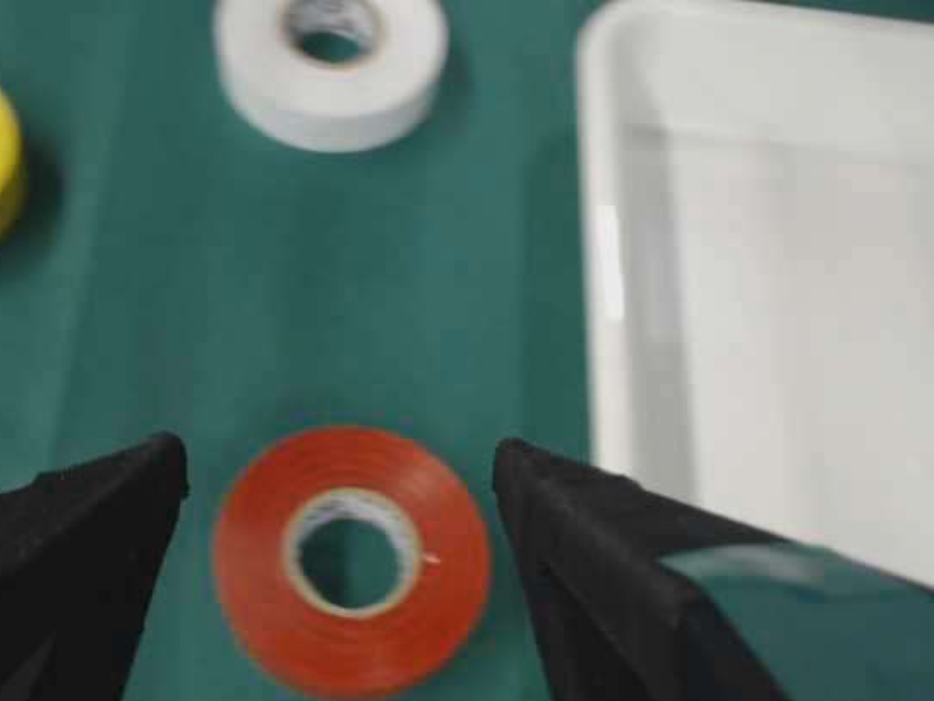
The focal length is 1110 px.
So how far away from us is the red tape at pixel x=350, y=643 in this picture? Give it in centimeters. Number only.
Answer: 29.0
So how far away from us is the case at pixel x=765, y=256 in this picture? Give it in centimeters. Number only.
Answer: 37.5
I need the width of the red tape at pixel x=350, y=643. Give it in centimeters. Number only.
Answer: 7.5
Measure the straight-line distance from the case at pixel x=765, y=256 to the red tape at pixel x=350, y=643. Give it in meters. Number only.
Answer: 0.198
